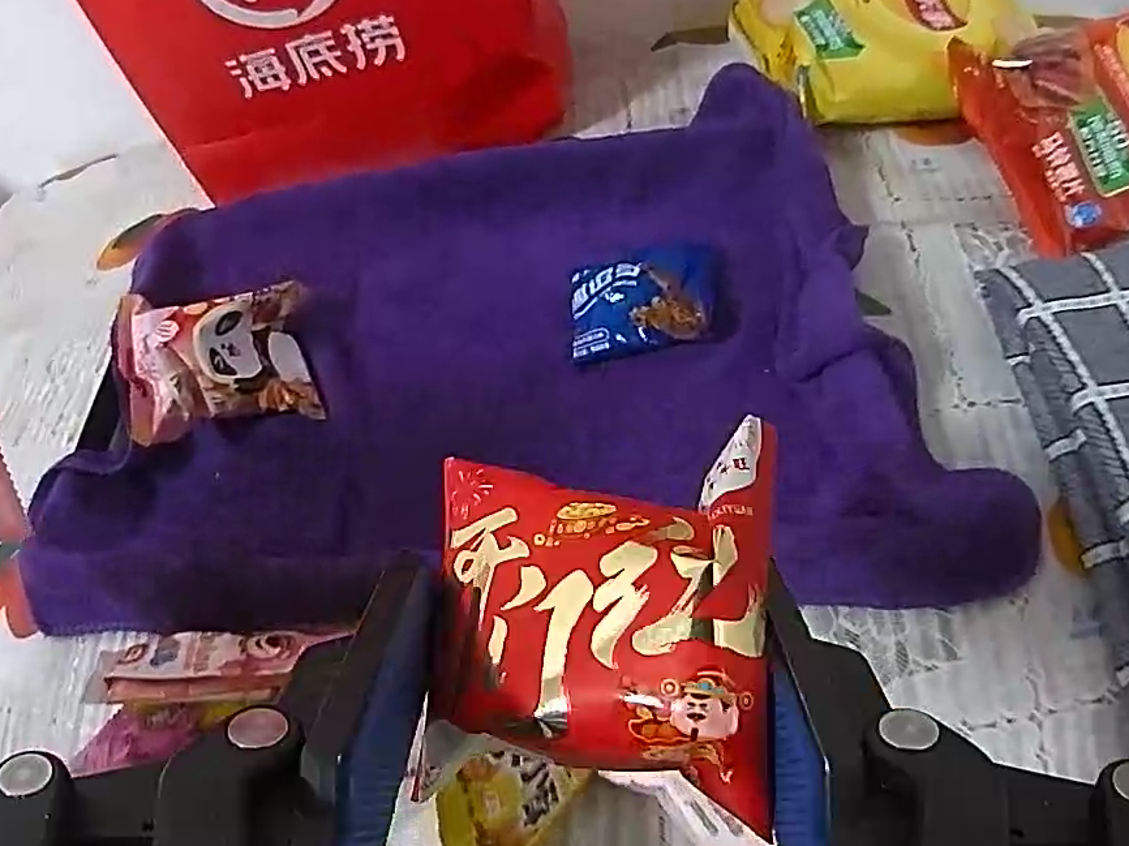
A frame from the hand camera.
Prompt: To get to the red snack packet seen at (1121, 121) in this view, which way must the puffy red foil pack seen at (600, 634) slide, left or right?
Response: Right

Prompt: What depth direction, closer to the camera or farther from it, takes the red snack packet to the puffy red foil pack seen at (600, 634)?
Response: Closer

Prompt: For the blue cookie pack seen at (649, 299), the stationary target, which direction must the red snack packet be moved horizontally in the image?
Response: Left

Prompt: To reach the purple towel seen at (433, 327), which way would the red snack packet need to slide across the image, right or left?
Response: Left

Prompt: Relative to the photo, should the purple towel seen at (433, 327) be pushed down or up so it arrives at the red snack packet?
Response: Up

